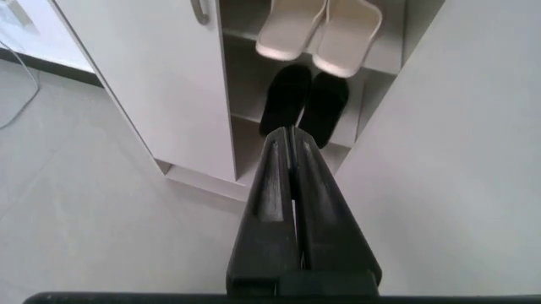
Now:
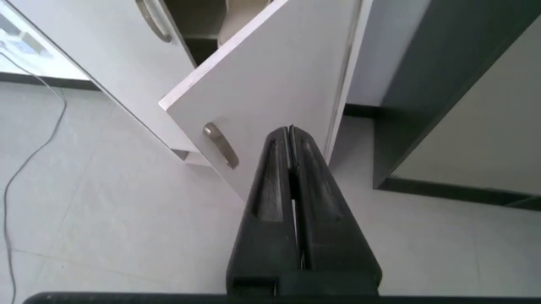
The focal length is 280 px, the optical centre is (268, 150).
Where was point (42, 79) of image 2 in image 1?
[19, 57]
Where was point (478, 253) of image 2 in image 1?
out of view
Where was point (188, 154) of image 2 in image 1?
[173, 167]
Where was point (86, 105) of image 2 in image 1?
[64, 95]
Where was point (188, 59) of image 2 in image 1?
[219, 52]
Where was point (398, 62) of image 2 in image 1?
hidden
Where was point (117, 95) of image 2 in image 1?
[112, 83]
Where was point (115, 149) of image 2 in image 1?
[86, 148]
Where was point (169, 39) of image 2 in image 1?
[206, 21]
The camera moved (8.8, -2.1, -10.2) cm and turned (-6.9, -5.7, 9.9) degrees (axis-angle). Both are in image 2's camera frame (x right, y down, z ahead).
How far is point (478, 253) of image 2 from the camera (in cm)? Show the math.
In image 1: out of view, so can't triangulate
Depth ≈ 91.9 cm
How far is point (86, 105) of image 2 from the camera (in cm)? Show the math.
In image 1: (64, 95)
Lens distortion: small
Corrected for the turn = (64, 95) rotated by (6.9, 5.7, -9.9) degrees = (91, 97)
Disparity in y = 97 − 105 = -8 px, too small to triangulate
Depth ≈ 134.2 cm
